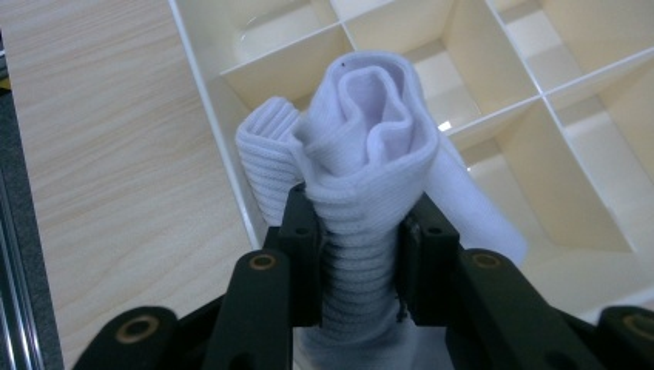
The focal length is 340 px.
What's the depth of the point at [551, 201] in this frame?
approximately 151 millimetres
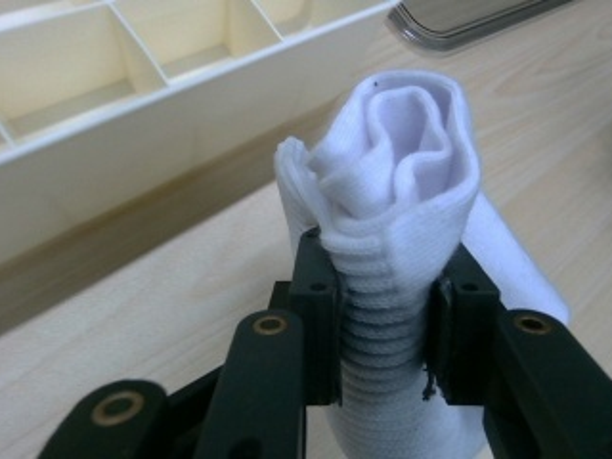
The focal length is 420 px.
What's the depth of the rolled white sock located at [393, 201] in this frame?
approximately 85 millimetres
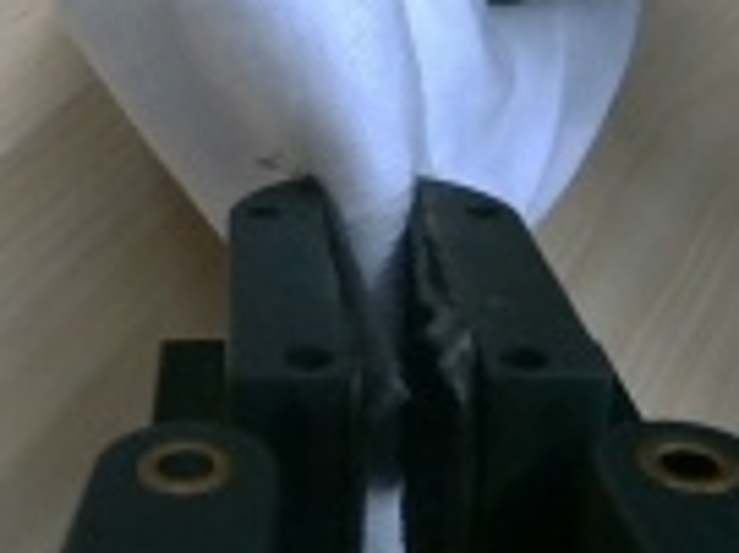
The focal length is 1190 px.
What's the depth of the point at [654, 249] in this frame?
approximately 253 millimetres
